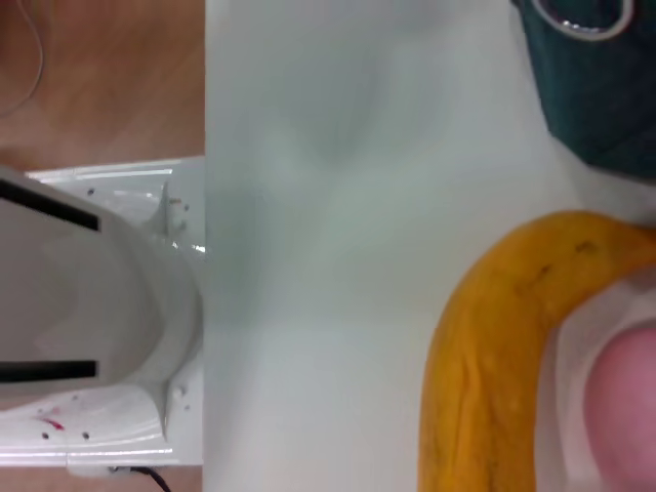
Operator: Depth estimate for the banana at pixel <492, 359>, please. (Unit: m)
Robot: 0.209 m
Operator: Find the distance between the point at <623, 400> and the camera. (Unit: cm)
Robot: 20.5 cm
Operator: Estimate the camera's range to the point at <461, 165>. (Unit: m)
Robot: 0.264 m
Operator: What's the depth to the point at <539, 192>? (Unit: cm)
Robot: 25.8 cm
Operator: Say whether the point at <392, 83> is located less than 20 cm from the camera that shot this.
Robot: no
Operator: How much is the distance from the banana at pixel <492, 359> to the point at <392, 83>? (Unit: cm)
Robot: 13.0 cm
